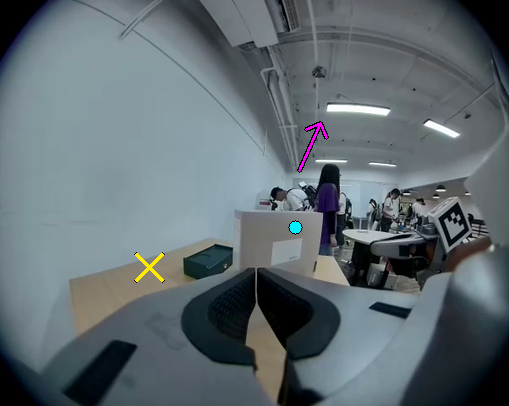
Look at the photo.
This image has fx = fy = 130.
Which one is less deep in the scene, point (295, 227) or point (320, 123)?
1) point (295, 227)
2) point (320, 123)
1)
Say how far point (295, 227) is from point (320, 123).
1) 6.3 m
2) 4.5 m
2)
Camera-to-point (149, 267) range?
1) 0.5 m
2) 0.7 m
1)
